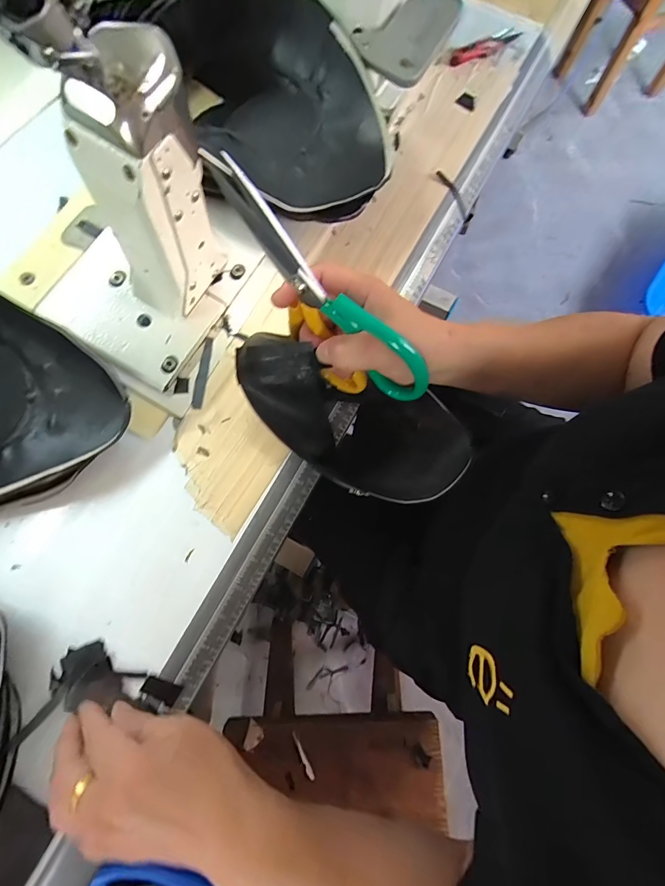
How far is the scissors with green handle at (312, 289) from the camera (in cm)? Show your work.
Edges: (199, 154), (426, 393)
True span ~ 22.0 cm
Span in pixels = sqrt((426 - 199)**2 + (393 - 154)**2) = 330 px
Focal length ~ 390 px
Distance from the camera = focal length * true span / span in pixels = 390 * 22.0 / 330 = 26.0 cm
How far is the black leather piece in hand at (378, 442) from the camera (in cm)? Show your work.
Edges: (234, 367), (470, 463)
True span ~ 23.3 cm
Span in pixels = sqrt((470 - 234)**2 + (463 - 367)**2) = 255 px
Distance from the camera = focal length * true span / span in pixels = 390 * 23.3 / 255 = 35.6 cm
